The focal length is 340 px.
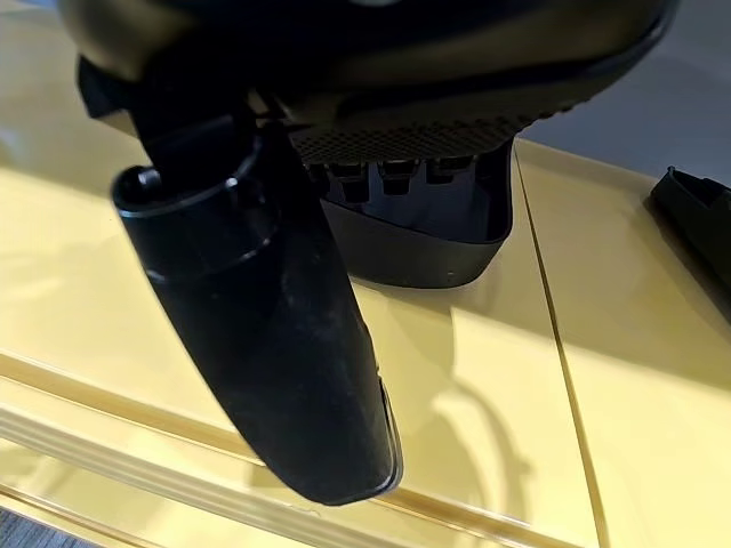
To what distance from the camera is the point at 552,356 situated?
21.0cm

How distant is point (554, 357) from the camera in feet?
0.69

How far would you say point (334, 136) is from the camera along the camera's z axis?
0.06 metres

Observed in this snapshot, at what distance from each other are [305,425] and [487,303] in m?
0.18

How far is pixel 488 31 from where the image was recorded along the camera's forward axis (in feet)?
0.14

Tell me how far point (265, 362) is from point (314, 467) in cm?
3.5

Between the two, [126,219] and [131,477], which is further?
[131,477]

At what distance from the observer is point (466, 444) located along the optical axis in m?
0.16

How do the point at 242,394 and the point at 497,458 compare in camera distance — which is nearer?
the point at 242,394

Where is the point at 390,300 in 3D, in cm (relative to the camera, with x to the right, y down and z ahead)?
(1.7, 1.2, 21.3)

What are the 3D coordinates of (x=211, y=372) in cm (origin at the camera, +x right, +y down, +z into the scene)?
(-2.8, 1.7, 6.4)

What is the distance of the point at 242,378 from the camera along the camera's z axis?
64 millimetres

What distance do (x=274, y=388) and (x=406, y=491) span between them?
10.8 cm

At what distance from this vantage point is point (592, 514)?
5.86 inches

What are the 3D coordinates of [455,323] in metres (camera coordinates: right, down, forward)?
(0.057, 0.026, 0.213)

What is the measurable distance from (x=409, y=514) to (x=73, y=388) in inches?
6.02

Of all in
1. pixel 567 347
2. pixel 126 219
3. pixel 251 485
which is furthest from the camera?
pixel 567 347

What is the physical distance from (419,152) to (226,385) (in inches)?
2.39

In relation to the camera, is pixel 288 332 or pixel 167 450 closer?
pixel 288 332

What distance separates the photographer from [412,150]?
71 millimetres

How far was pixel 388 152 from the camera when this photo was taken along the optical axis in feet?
0.24

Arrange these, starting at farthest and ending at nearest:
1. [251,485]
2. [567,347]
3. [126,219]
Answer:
[567,347]
[251,485]
[126,219]

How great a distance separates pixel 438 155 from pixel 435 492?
0.450 feet
